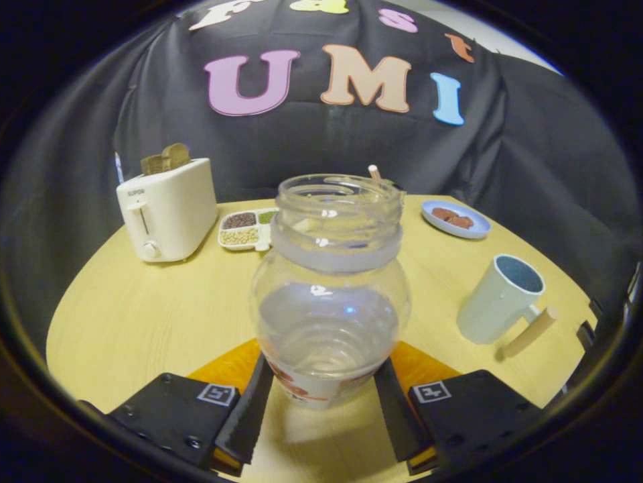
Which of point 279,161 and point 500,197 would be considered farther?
point 500,197

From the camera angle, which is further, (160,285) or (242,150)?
(242,150)

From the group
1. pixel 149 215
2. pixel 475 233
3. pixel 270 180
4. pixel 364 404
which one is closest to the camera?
pixel 364 404

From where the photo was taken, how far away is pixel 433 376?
0.252 feet

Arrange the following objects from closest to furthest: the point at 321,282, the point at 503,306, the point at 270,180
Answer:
the point at 321,282
the point at 503,306
the point at 270,180

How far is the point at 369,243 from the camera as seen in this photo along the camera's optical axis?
68mm

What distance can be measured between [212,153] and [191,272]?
19.55 inches

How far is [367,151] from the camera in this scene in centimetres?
69.1

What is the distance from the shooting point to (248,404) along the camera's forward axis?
0.199ft

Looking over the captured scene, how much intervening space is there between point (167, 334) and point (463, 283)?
42.2cm

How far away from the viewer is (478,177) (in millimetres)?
798

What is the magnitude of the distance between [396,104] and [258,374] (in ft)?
2.891

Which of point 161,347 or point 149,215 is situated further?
point 149,215

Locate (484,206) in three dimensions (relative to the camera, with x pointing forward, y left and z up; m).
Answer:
(0.865, -0.812, 0.209)

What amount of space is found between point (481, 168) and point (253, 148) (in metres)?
0.982

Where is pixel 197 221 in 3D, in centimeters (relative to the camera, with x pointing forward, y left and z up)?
(33.8, 21.5, 4.1)

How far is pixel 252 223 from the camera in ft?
1.331

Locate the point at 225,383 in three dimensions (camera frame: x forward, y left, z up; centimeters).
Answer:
(7.6, 4.7, -7.7)

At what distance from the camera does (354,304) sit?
0.076 meters

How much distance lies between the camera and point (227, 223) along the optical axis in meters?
0.401

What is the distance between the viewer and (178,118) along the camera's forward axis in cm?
47.4

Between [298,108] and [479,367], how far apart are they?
80.5 centimetres

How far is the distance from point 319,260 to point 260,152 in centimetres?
67.4
